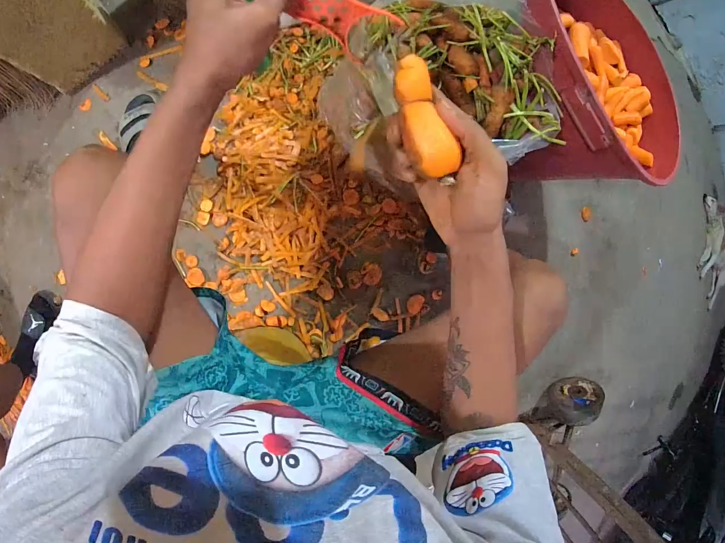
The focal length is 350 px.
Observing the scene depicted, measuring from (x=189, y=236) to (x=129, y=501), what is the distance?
0.708 meters

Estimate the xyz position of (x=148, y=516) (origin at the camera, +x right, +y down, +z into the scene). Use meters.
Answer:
(-0.113, 0.140, 0.134)

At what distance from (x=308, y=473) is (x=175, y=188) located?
24.5 cm

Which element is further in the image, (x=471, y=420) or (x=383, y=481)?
(x=471, y=420)

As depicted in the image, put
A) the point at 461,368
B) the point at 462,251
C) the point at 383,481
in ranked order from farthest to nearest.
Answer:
1. the point at 461,368
2. the point at 462,251
3. the point at 383,481

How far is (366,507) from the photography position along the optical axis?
21.3 centimetres

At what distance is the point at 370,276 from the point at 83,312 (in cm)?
70.1

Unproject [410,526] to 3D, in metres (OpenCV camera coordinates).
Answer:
(0.045, 0.179, 0.202)

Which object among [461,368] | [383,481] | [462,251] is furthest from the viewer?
[461,368]

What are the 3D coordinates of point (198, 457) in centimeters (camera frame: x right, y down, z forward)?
(-10.8, 13.0, 19.7)

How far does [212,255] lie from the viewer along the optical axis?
763 millimetres

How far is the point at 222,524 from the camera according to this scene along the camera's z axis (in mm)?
165

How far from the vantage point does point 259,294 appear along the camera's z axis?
807 millimetres

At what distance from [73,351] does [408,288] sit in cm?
78.8

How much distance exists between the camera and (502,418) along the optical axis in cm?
32.9

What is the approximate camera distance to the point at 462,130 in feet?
0.807

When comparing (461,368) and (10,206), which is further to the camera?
(10,206)

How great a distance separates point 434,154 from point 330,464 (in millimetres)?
252

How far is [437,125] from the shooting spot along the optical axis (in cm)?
24.5

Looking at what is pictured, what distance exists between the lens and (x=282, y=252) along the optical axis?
79.8 cm

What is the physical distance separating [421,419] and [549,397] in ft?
2.880

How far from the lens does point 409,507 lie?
0.726 ft
